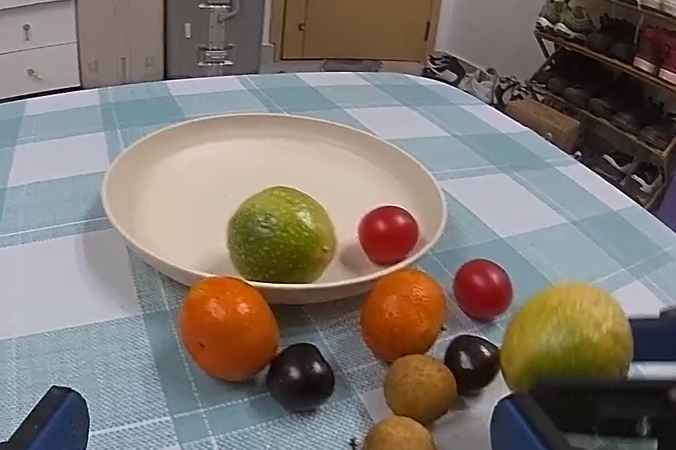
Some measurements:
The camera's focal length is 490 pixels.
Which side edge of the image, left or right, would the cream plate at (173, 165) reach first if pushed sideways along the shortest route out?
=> left
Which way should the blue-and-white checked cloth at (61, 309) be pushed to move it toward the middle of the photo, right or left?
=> right
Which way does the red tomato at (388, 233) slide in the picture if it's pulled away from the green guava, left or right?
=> right
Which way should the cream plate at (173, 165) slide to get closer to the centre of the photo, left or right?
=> right
